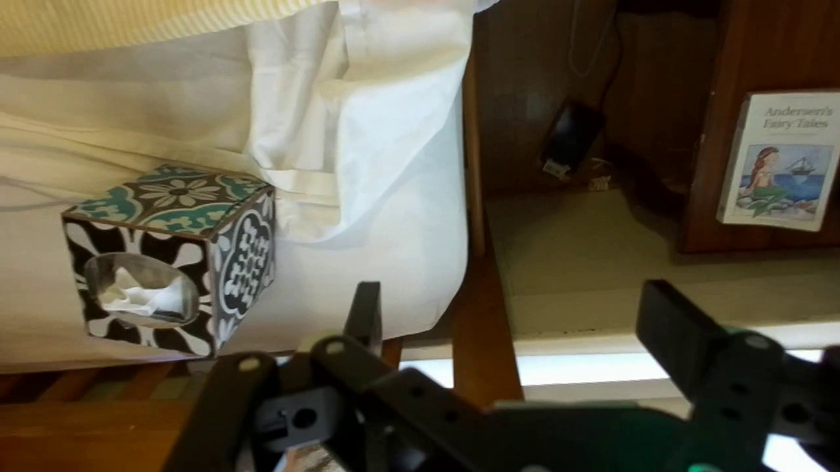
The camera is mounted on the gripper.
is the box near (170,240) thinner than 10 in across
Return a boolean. true
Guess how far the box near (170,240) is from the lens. approx. 35 cm
